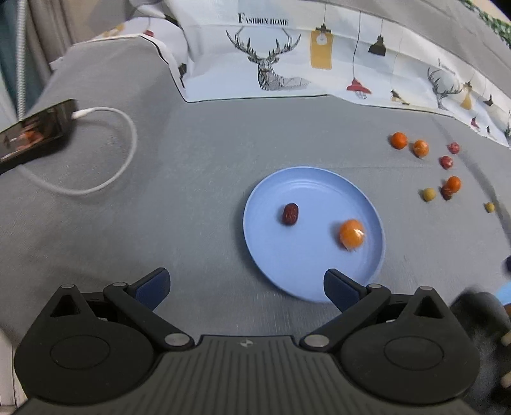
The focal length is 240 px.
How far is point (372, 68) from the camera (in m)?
0.51
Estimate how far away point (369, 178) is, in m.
0.38
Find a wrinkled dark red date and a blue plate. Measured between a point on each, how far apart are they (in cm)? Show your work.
Wrinkled dark red date: pixel (290, 215), depth ~ 31.0 cm
Blue plate: pixel (295, 255), depth ~ 29.4 cm
Gap in the image plane ~ 5.1 cm
Depth gap = 31.0 - 29.4 = 1.6 cm
Total distance = sqrt(gap in the image plane**2 + depth gap**2) = sqrt(5.1**2 + 1.6**2) = 5.3 cm
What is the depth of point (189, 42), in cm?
43.0
